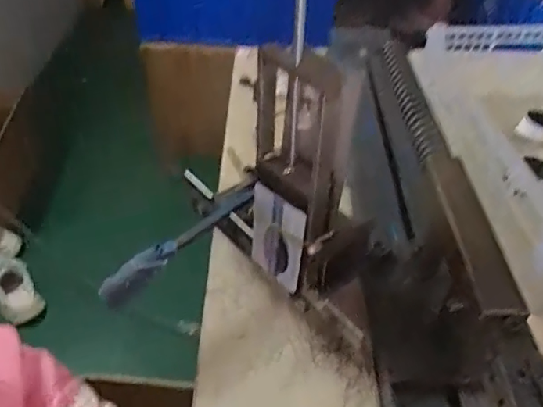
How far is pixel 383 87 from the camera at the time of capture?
0.654 meters

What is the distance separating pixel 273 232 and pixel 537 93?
1.856 ft

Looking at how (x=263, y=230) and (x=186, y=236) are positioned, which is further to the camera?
(x=186, y=236)

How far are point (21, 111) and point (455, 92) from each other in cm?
97.9

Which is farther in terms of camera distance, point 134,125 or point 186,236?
point 134,125

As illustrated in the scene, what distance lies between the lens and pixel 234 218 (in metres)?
0.504

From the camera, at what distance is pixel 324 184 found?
1.251ft

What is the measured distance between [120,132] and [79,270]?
487mm

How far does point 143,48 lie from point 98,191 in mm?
439

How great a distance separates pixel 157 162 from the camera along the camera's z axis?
1.471m

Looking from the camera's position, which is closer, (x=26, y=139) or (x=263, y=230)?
(x=263, y=230)

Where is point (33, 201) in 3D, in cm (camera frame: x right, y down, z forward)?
(-66.1, -0.4, 143.3)

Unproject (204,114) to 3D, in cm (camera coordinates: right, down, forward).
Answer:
(-22.9, -30.4, 179.3)

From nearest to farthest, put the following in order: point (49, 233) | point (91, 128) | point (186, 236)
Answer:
point (186, 236), point (91, 128), point (49, 233)

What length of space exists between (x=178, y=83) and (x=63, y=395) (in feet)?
4.772

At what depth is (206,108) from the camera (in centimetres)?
174.6

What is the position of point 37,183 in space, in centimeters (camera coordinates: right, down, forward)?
(-63.3, -5.3, 140.2)

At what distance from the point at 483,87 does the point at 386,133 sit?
0.691 feet

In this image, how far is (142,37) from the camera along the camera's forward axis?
1685mm

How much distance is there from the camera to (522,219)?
54.1 cm

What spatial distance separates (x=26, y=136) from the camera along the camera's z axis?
1.289 metres

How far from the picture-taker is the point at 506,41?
2.365 feet

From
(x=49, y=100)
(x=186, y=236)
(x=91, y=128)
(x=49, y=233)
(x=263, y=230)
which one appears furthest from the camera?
(x=49, y=233)
